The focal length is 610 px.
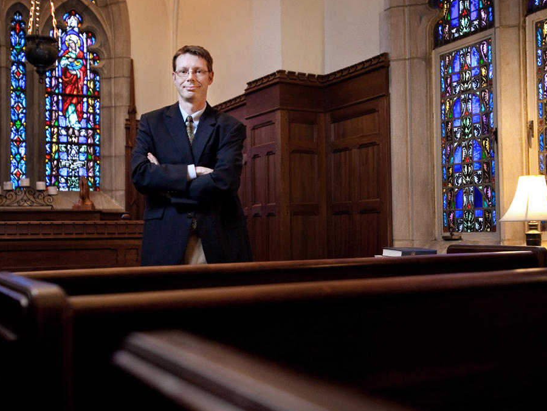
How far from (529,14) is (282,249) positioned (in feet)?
12.1

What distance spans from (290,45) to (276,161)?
1.48 m

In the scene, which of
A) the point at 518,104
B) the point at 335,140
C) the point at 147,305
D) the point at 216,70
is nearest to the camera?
the point at 147,305

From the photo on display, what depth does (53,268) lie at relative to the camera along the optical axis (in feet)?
20.2

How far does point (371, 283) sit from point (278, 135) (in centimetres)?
665

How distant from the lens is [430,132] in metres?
6.62

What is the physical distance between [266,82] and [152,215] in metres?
5.90

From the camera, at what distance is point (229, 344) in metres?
0.95

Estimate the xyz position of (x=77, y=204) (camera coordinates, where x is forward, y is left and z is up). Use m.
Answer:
(9.58, 3.07, 0.02)

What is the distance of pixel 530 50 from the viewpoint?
18.5ft

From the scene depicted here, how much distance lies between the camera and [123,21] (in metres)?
11.0

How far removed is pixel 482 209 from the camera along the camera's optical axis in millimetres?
6036

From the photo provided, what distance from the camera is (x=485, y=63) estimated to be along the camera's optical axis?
239 inches

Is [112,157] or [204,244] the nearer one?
[204,244]

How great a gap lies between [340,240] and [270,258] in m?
1.01

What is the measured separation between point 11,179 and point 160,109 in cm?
908

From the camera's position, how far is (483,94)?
239 inches

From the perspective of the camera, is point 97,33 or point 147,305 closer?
point 147,305

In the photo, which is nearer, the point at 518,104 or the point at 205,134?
the point at 205,134

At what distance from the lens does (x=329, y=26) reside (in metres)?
7.84

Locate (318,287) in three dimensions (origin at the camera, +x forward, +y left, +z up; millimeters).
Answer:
(1003, -74, -133)

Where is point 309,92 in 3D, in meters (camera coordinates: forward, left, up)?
(7.77, -0.45, 1.44)

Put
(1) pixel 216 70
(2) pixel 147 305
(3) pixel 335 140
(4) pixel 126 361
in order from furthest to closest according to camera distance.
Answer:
(1) pixel 216 70
(3) pixel 335 140
(2) pixel 147 305
(4) pixel 126 361
